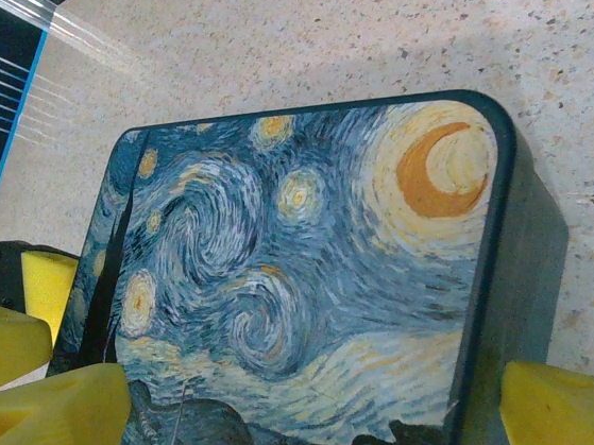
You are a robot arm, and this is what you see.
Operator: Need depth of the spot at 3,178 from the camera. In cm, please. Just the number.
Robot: 63.1
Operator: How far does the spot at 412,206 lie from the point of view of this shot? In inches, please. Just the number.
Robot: 3.4
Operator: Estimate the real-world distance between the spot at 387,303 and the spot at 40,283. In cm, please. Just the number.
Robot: 19.6
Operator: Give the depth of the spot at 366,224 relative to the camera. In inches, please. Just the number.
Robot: 3.6
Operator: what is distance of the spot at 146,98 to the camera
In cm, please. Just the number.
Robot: 36.6
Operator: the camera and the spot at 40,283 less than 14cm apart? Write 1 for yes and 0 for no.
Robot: 0
